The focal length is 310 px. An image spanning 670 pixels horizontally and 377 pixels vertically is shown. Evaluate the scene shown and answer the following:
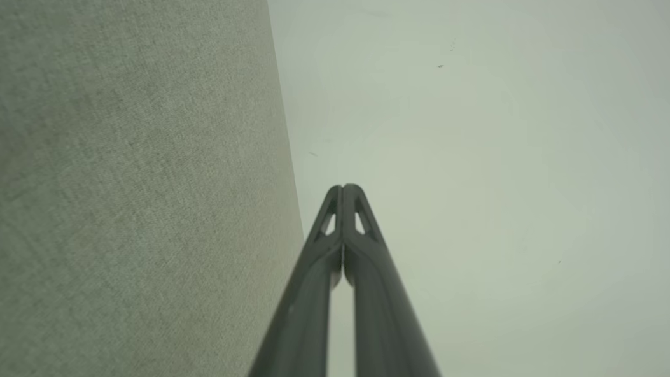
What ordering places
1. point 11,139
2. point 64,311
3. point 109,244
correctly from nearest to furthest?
1. point 11,139
2. point 64,311
3. point 109,244

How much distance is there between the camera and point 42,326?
0.13 m

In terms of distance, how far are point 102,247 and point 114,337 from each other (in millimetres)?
52

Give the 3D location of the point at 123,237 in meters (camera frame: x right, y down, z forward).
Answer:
(-0.121, 0.028, 0.177)

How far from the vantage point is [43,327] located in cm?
13.1

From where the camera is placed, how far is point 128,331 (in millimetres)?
180

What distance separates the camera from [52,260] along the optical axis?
137 millimetres

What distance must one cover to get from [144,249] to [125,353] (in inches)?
2.33

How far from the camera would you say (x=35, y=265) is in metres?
0.13

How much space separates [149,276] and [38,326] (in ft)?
0.22

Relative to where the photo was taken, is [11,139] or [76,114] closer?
[11,139]

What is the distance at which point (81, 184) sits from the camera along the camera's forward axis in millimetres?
151

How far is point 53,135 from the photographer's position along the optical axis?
0.14 m

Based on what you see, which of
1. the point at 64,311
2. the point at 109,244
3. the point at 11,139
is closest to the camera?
the point at 11,139

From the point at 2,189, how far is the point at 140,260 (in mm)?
85

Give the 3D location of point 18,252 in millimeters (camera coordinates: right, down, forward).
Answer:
(-129, 26, 122)

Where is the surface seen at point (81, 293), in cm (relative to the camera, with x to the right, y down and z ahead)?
(-12.5, 5.2, 15.1)

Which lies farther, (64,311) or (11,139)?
(64,311)

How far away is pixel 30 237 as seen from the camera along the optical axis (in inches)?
5.01

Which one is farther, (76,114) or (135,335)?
(135,335)

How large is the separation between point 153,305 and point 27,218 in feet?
0.32

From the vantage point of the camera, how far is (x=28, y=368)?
125 mm
